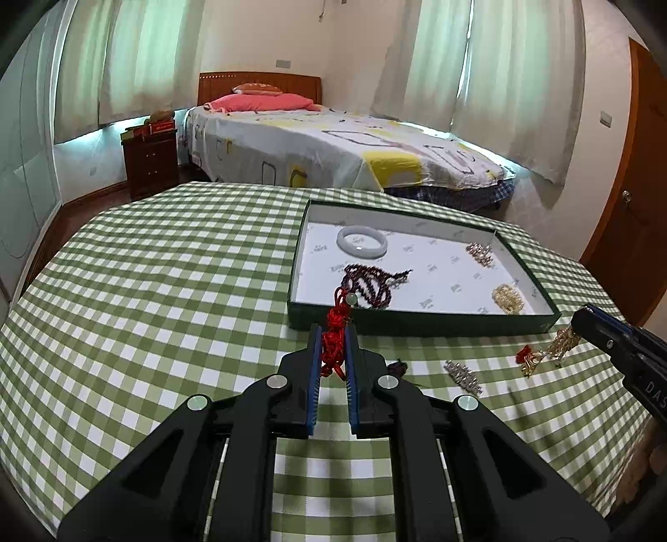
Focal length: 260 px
Compare the depth of the point at [453, 421] and the point at [135, 407]; which is closer to the camera? the point at [453, 421]
Is the gap between the camera and the point at [396, 383] smaller than 10 centimeters? (Y/N) Y
is the point at [204, 121] further away than 200 centimeters from cam
(Y/N) N
How far away does the point at [289, 365] sit from the point where this was shot? 8.9 centimeters
How much distance separates the camera from the point at [412, 302]? 26.7 centimeters
What is the distance between the camera and the point at [124, 269]? 24.5 centimeters
